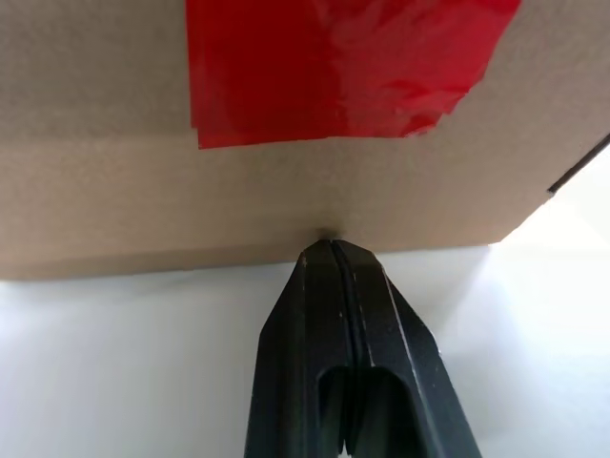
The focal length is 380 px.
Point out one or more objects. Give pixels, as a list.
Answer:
- red tape [343,67]

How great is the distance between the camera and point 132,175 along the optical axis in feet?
0.216

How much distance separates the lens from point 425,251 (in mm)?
108

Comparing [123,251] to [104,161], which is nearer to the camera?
[104,161]

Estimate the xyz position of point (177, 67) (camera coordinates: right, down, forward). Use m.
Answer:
(-0.018, -0.023, 0.054)

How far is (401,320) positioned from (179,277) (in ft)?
0.210

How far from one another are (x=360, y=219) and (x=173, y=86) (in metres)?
0.050

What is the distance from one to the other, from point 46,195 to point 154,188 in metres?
0.020

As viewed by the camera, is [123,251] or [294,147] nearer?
[294,147]

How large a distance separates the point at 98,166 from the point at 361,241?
62 millimetres

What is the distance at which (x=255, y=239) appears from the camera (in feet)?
0.295

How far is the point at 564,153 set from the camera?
73 mm

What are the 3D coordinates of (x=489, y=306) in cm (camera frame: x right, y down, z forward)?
(5.2, 2.1, 10.5)

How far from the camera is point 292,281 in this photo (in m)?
0.069

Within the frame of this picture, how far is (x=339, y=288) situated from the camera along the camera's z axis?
0.067 meters

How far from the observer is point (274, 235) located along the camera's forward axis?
0.089 meters

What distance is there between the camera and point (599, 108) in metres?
0.064
